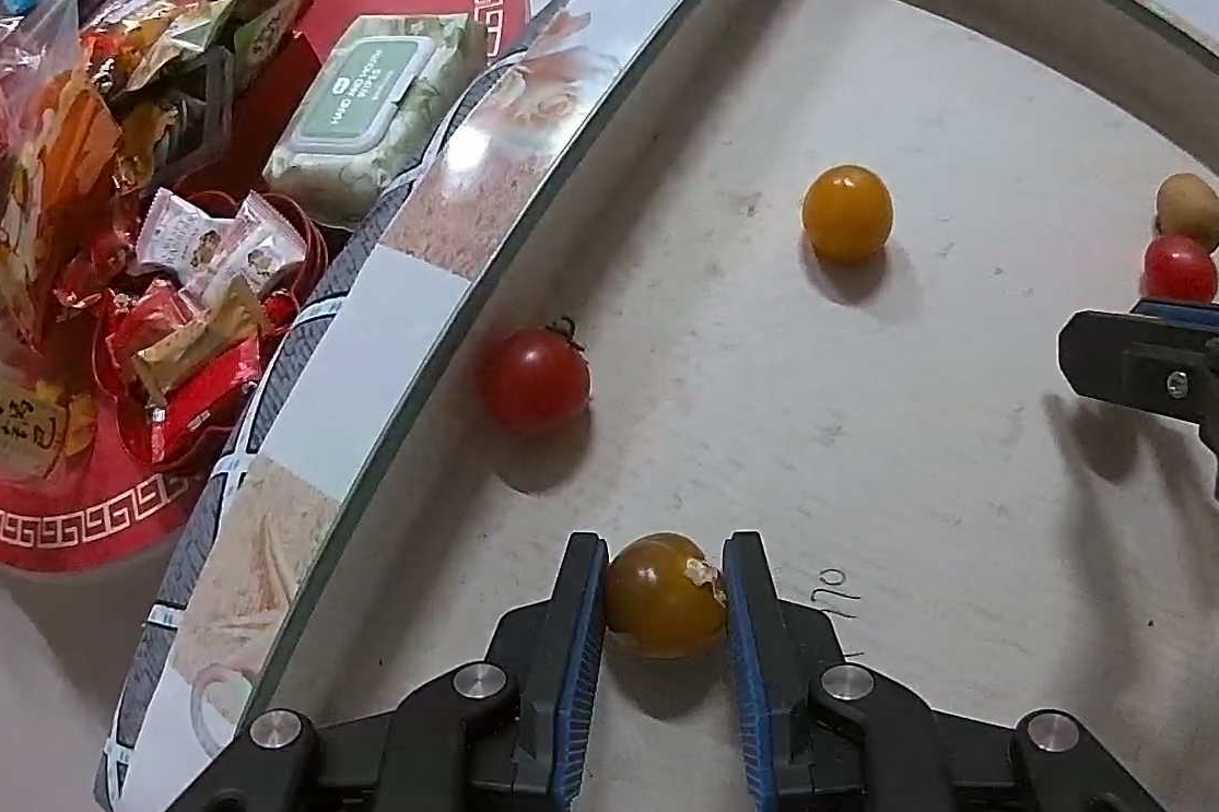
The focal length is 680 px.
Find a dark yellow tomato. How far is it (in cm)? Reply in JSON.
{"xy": [665, 592], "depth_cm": 11.1}
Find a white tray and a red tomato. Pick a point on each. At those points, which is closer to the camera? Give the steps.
White tray: pixel (987, 93), depth ≈ 18.0 cm
Red tomato: pixel (534, 379), depth ≈ 12.9 cm
Compare the depths: 12.9 < 18.0
Closer to the camera: red tomato
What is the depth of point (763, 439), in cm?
14.3
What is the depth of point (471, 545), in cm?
13.6
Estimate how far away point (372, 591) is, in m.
0.12
